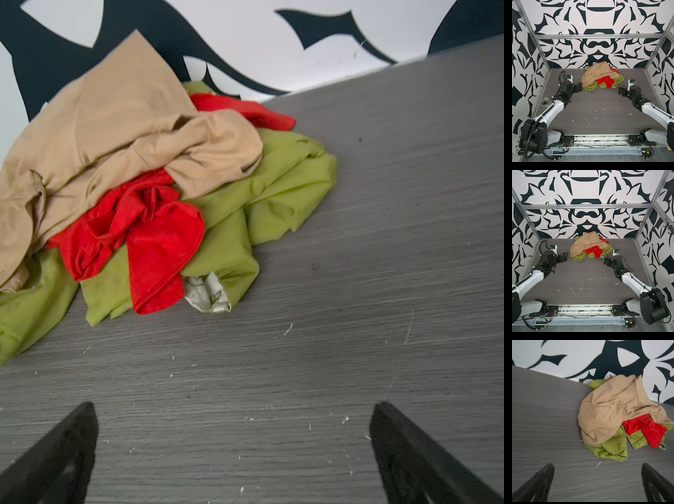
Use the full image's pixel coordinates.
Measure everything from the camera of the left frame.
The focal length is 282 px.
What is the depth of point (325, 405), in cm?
20.4
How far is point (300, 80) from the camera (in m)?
0.413
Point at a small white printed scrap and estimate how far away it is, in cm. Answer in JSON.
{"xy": [206, 296], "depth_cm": 25.5}
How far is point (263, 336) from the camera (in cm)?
24.0
